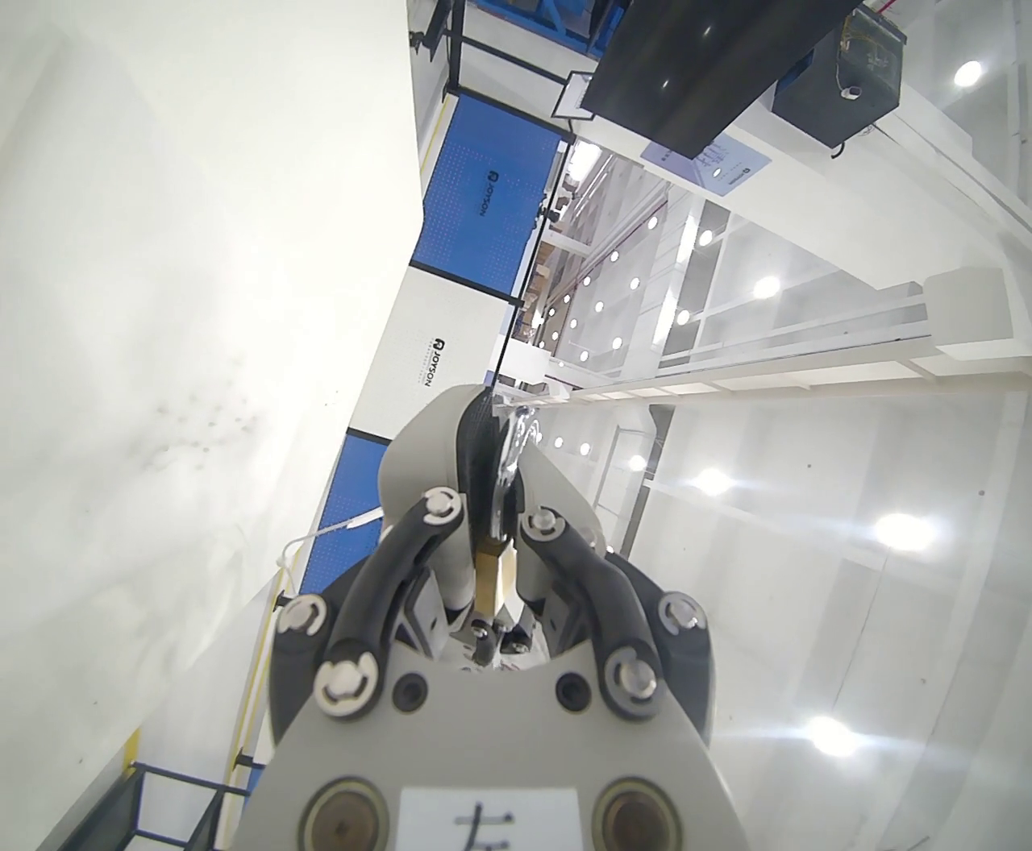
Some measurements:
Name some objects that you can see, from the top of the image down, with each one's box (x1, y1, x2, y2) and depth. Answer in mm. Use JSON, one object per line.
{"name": "black monitor", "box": [582, 0, 858, 157], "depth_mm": 1821}
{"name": "black box", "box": [772, 6, 906, 147], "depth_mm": 1897}
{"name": "blue partition panel", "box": [413, 95, 560, 295], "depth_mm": 2979}
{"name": "white partition panel", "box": [351, 268, 508, 439], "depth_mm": 3007}
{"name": "blue partition panel", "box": [300, 434, 387, 593], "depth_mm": 2998}

